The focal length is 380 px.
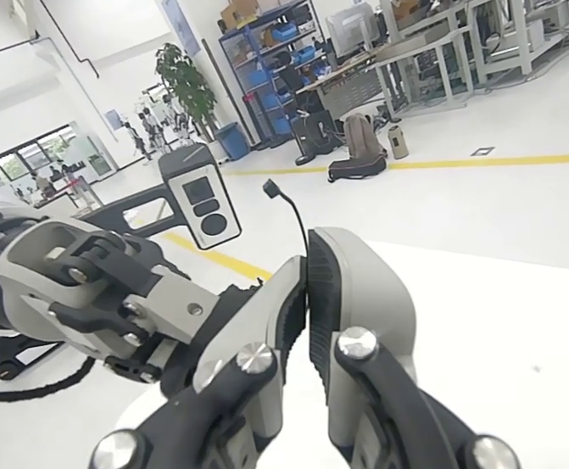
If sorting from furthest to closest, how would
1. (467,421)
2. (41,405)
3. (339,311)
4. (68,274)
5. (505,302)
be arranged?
(41,405), (505,302), (467,421), (68,274), (339,311)

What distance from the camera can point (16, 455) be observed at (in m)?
1.89

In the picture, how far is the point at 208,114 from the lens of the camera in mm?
5533

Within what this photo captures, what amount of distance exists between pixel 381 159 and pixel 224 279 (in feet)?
5.08

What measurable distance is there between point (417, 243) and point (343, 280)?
200.9 centimetres

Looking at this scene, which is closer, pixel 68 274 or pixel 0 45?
pixel 68 274

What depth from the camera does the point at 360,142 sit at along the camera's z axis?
3234 millimetres

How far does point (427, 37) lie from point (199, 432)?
4291 mm

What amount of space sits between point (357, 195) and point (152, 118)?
5025 millimetres

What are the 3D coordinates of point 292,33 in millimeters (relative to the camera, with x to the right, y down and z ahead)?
(112, -2347, 4549)

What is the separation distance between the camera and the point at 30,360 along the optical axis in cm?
269.8

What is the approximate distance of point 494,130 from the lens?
2.75 metres

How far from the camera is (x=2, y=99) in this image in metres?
6.41

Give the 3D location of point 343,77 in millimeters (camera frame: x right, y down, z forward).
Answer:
(657, -1697, 4165)

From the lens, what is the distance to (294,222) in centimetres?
289.7

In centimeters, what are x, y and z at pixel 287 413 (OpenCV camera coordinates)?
(0.5, 24.4, 50.0)

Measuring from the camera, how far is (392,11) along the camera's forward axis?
3999 millimetres

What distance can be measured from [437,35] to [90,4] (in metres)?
5.78

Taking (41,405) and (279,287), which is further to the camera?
(41,405)

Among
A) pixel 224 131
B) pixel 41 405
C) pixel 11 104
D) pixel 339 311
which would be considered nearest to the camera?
pixel 339 311

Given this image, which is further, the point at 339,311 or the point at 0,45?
the point at 0,45

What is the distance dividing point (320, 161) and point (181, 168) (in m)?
3.80

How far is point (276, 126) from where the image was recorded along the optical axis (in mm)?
5106
